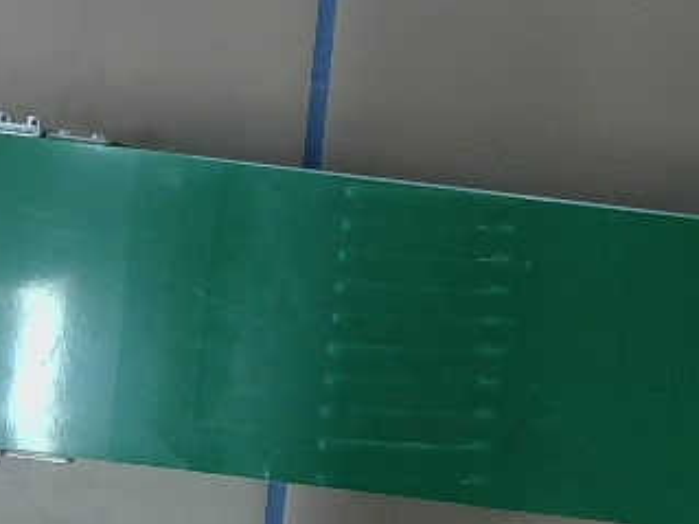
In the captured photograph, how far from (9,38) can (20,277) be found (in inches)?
5.80

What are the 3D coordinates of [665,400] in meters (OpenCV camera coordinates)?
(0.150, 0.065, 0.498)

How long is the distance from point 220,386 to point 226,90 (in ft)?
0.55

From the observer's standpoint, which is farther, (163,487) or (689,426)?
(163,487)

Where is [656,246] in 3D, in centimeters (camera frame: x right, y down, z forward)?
(14.7, -0.8, 49.5)

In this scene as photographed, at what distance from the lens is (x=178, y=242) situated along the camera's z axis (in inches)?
19.11

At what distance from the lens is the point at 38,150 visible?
0.48 m

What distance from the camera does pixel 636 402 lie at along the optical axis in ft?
1.63

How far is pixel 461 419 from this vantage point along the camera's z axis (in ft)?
1.62

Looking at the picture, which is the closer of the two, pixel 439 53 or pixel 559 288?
pixel 559 288

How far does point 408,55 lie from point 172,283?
0.607 ft

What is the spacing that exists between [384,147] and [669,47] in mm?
167

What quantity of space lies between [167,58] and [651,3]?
26.9 cm

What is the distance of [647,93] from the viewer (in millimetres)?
564

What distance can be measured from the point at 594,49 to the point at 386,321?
0.656ft

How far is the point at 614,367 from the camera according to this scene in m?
0.50

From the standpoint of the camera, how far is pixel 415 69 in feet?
1.82

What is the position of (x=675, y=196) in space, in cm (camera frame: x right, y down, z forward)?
(17.9, -3.7, 56.6)

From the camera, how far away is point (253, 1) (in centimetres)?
55.0

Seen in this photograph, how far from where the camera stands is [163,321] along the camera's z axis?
486mm

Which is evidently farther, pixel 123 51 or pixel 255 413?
pixel 123 51
